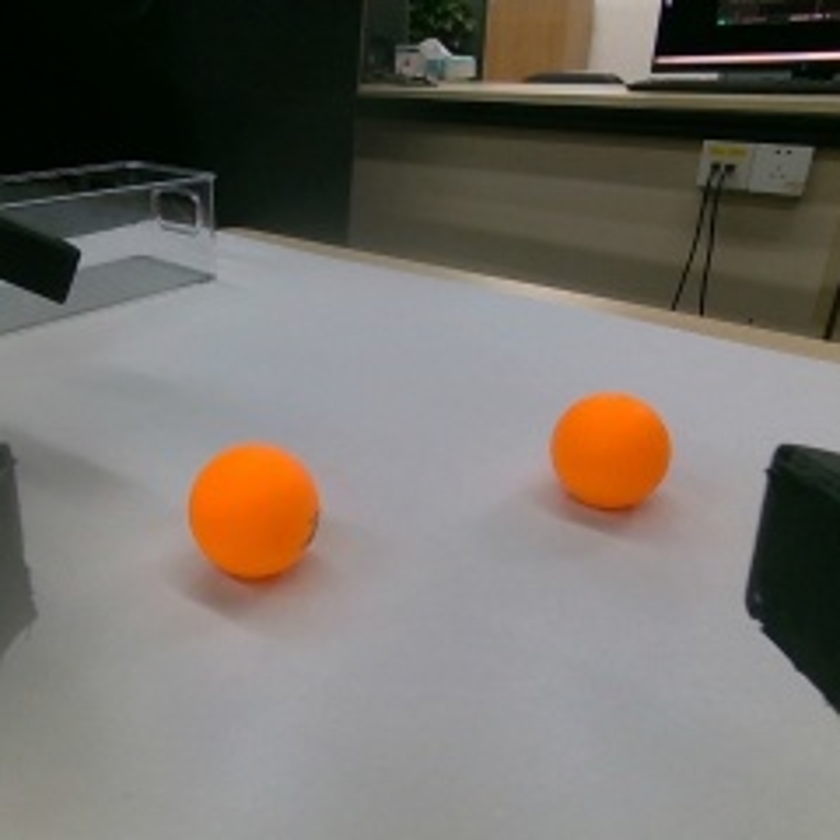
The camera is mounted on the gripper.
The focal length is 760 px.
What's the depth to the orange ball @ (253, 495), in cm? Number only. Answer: 21.6
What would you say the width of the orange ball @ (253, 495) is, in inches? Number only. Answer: 1.4
